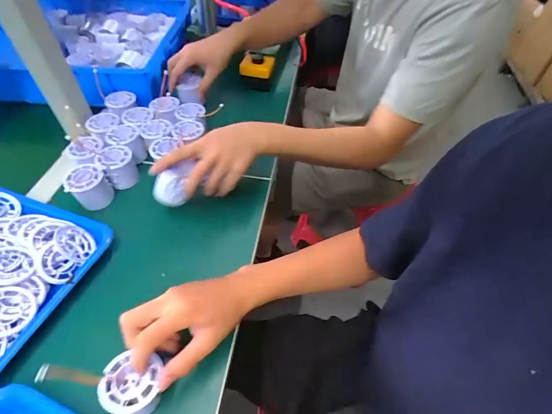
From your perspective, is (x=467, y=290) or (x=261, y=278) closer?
(x=467, y=290)

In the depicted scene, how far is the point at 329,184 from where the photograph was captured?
0.79 m

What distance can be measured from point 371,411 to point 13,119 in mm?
960

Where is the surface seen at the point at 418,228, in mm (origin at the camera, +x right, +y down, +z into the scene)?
(154, 23, 335)

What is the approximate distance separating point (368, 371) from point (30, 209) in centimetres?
54.0

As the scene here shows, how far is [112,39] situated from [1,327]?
0.74 metres

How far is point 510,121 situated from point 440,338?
0.641 ft

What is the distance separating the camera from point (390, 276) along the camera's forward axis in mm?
408

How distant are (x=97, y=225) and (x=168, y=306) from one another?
8.33 inches

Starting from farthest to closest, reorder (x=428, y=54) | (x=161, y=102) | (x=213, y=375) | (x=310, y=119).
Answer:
(x=310, y=119), (x=161, y=102), (x=428, y=54), (x=213, y=375)

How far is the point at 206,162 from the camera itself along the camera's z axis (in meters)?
0.45

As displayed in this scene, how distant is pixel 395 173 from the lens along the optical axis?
809 millimetres

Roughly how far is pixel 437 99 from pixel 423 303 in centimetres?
36.6

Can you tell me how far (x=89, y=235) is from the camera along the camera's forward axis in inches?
17.45

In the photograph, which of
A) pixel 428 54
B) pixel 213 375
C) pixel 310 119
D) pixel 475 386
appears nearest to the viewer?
pixel 475 386

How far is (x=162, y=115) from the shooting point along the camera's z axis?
0.59 m

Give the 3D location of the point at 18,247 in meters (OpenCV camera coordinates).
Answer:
(-0.336, 0.053, 0.403)

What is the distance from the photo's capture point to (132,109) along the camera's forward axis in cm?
58.5

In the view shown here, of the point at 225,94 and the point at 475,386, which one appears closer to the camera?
the point at 475,386

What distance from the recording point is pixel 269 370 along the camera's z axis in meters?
0.50

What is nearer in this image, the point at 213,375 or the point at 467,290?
the point at 467,290

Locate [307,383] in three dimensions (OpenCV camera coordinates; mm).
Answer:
(49, 275, 482)

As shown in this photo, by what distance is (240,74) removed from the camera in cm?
72.4
